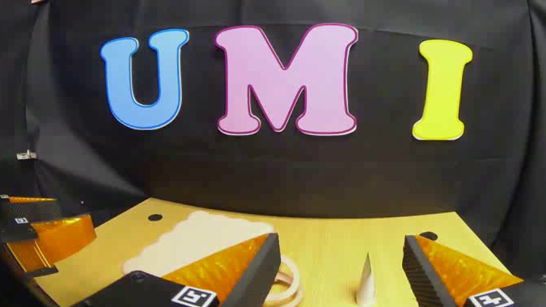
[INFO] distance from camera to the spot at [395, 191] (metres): 0.693
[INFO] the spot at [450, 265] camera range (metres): 0.090
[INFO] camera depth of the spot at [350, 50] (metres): 0.571
